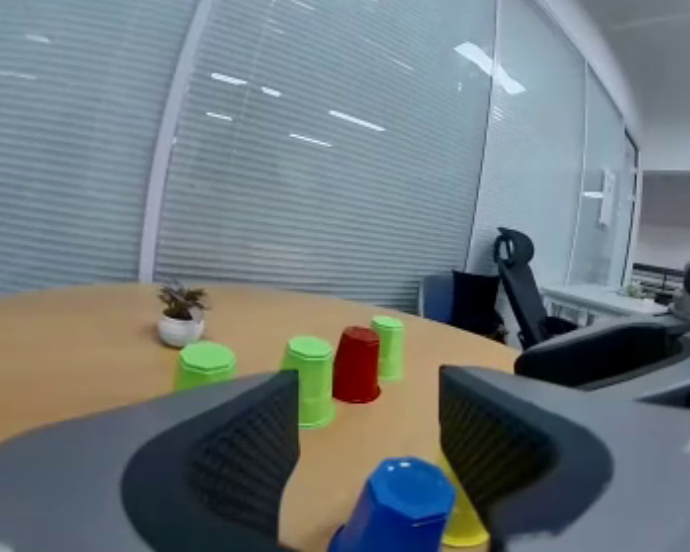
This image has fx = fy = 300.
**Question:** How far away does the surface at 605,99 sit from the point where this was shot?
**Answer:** 1681 mm

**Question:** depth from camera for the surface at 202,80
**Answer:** 616 mm

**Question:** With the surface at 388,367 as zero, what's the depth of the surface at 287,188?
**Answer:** 367 mm

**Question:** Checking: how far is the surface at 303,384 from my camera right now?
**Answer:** 295 mm

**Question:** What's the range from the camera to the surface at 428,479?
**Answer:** 152 mm

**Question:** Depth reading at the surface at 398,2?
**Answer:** 756 mm

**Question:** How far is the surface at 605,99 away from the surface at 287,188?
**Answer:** 2792 mm

